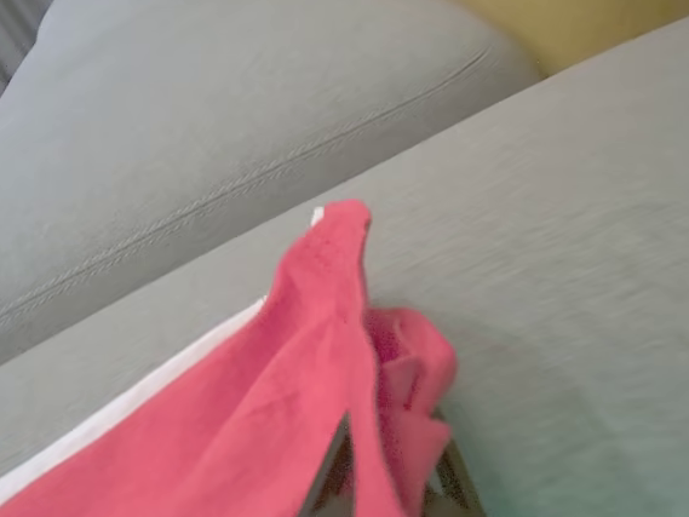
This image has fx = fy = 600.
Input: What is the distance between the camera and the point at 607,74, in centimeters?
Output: Close to 27.3 cm.
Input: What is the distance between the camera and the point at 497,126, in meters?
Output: Looks like 0.273 m.
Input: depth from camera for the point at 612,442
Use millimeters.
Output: About 123 mm.
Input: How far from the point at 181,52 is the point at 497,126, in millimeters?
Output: 424 mm
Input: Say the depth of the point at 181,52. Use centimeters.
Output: Looks like 61.2 cm.
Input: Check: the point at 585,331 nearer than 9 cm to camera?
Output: no
